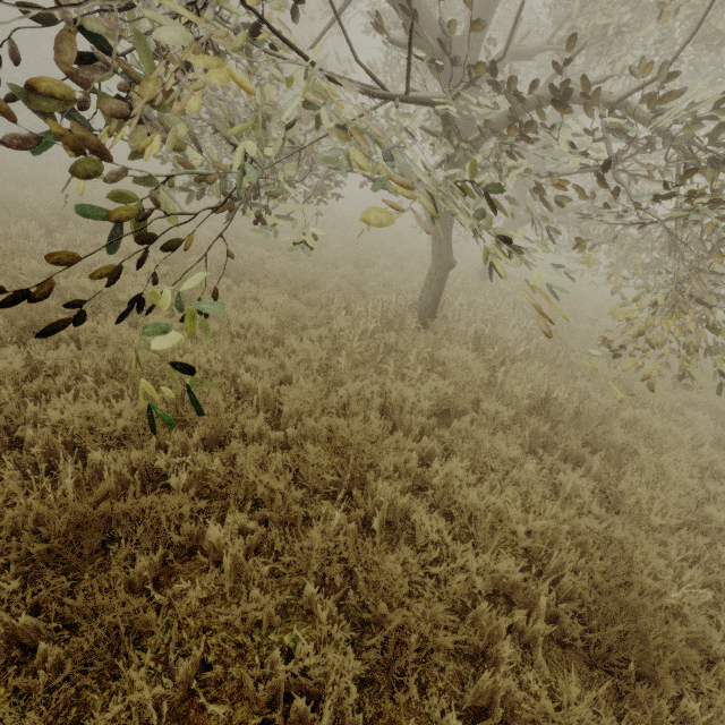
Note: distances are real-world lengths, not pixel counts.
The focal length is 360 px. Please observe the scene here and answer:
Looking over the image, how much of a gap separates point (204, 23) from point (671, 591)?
474 centimetres

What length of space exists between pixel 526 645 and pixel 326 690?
1621 millimetres

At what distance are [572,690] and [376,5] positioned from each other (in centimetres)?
1573

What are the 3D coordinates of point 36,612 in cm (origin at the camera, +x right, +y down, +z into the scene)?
(-207, 159, 230)

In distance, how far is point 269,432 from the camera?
3.97 meters

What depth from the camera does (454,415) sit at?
17.0ft

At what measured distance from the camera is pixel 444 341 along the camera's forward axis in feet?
19.4

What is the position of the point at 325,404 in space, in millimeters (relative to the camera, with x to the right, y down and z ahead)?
(-452, 521, 4449)

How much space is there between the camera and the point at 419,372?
16.1 ft

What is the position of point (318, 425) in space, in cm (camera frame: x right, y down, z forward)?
(-45, 64, 371)

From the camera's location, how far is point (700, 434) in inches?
209

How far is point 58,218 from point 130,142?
1004 cm

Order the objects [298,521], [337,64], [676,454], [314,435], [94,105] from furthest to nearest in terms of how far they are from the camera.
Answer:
[337,64] > [94,105] > [676,454] > [314,435] > [298,521]

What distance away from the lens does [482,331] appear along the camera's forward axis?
7.36 meters

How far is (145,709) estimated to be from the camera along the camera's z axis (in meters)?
1.92

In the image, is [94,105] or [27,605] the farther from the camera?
[94,105]

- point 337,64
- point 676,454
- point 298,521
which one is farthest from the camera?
point 337,64

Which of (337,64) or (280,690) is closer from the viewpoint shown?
(280,690)

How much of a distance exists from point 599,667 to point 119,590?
3.49 m

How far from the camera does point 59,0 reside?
140cm

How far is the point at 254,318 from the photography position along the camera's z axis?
570cm

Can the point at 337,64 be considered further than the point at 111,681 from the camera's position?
Yes

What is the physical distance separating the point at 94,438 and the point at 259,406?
1.65 metres
